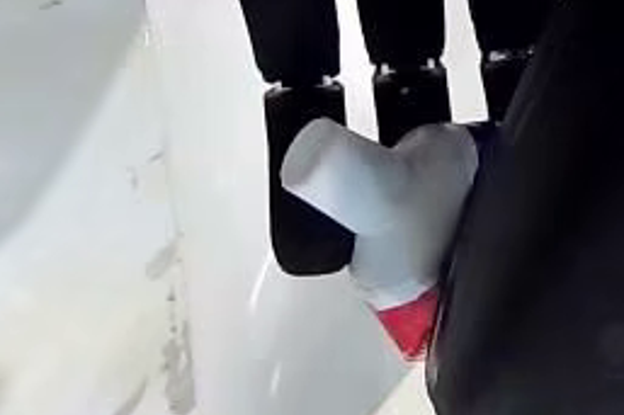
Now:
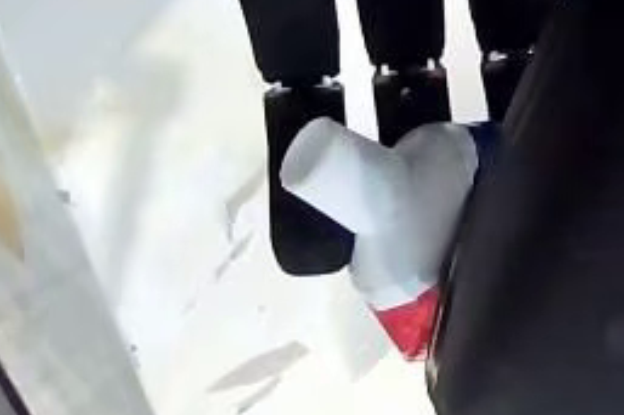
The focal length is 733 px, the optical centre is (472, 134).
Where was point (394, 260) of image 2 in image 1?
moved
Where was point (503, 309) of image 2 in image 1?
on the gripper
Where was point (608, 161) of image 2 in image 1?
on the gripper
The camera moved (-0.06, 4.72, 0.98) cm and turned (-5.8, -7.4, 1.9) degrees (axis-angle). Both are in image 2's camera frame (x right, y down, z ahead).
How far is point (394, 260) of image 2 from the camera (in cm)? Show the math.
Same point in image 1: it moved, so can't triangulate
Depth by eye ≈ 8.9 cm
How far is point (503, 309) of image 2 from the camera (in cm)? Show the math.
Same point in image 1: it moves with the camera, so can't triangulate
Depth by eye ≈ 7.1 cm
